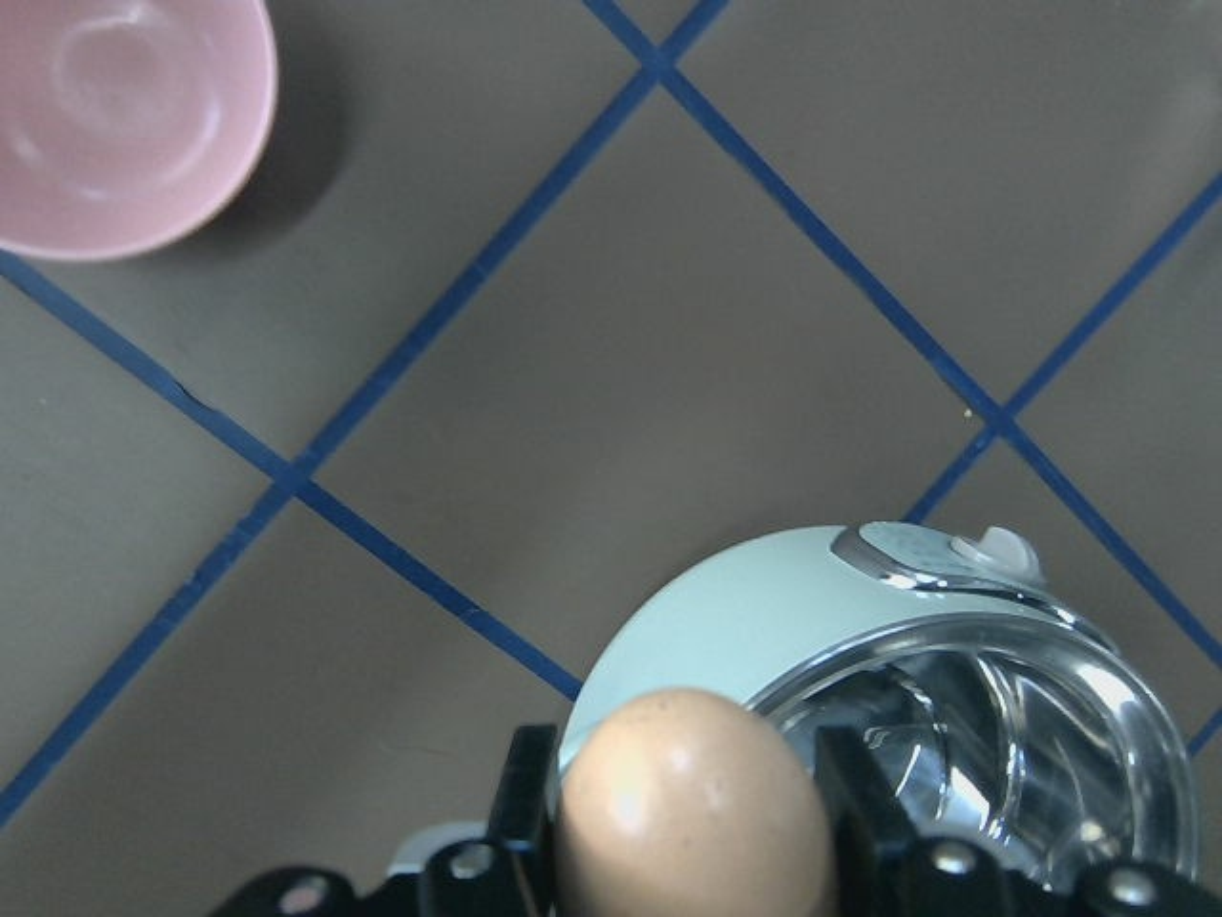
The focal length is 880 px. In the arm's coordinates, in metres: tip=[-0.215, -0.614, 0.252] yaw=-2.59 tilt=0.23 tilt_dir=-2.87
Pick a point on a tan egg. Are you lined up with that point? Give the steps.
Tan egg: at (690, 816)
Spot straight below the gripper: (684, 778)
Offset right in the image ≈ -0.007 m
Offset up in the image ≈ 0.009 m (as if seen from straight overhead; perspective puts the point's pixel below the landing spot)
Image right, in the arm's axes = (cos(yaw), sin(yaw)) = (cos(-2.59), sin(-2.59)) = (-0.852, -0.524)
Image up, in the arm's axes = (-sin(yaw), cos(yaw)) = (0.524, -0.852)
Move = offset right * image right + offset up * image up = -0.007 * (-0.852, -0.524) + 0.009 * (0.524, -0.852) = (0.011, -0.004) m
Target = tip + move = (-0.215, -0.614) + (0.011, -0.004) = (-0.204, -0.618) m
Distance to move = sqrt(0.011^2 + (-0.004)^2) = 0.012 m
Lined up (within 0.02 m)? 0.012 < 0.02, so yes
